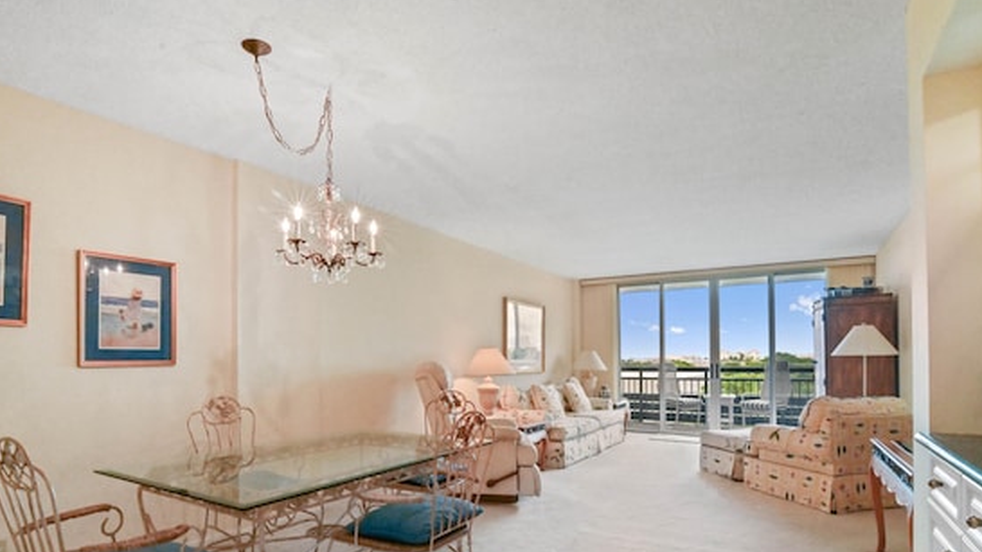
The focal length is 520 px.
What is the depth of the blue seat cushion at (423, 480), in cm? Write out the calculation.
Opposite edges: (400, 481), (446, 480)
Physical size ≈ 25.6 cm
Size in pixels = √((446 - 400)² + (481 - 480)²) = 46 px
Depth = focal length × physical size / size in pixels = 520 × 25.6 / 46 = 289.4 cm
